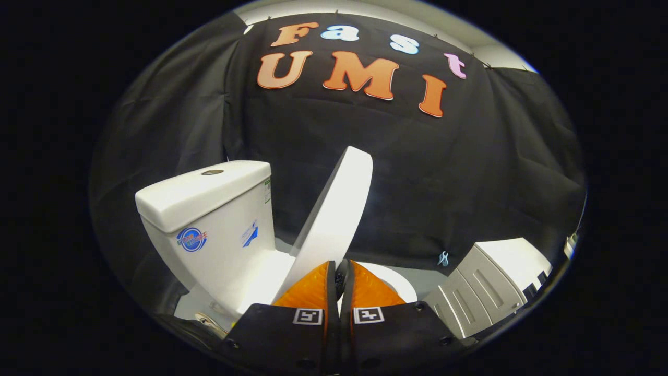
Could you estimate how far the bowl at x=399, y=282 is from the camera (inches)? 18.1 in from the camera.
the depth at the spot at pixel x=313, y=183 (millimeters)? I'd estimate 1004 mm.
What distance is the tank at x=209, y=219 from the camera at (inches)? Maybe 8.1 in.
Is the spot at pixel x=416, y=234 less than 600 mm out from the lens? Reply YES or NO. NO.
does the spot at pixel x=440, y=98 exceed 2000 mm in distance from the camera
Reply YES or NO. NO.
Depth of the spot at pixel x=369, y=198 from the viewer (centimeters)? The depth is 101.5 cm.
